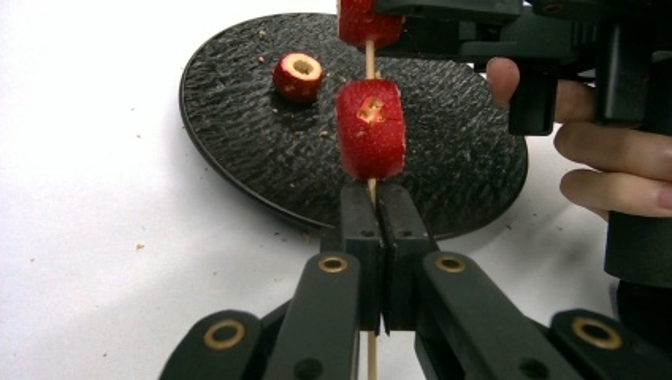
### How big is the red slice at column 370, row 113 along its longest side in millimetres? Tell me briefly.
Probably 26 mm.

### Find the true width of the red slice at column 370, row 113. I need it in millimetres. Tell me briefly.
About 17 mm across.

### Using depth, how far is the red slice at column 370, row 113 from the round black textured plate at column 265, row 138 in millimetres? Tell me briefly.
Best guess: 106 mm.

